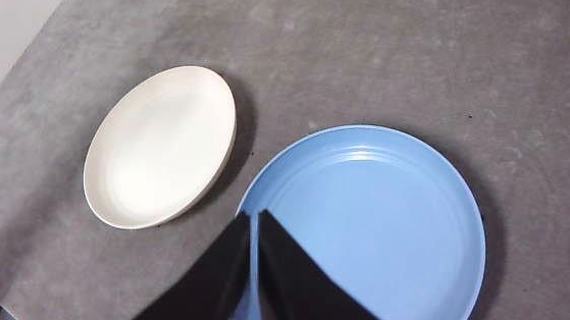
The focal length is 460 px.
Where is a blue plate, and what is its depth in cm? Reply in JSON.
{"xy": [371, 229], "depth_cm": 36.9}
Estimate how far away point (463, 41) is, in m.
0.426
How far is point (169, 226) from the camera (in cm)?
46.9
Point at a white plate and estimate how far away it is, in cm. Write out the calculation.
Pixel: (162, 147)
Edges: (94, 215), (226, 83)
Span in the image = √((226 − 94)² + (215 − 83)²) = 187 px
Physical span ≈ 19.8 cm
Depth = focal length × physical span ÷ span in the image = 460 × 19.8 ÷ 187 = 48.7 cm
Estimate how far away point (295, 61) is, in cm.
50.8
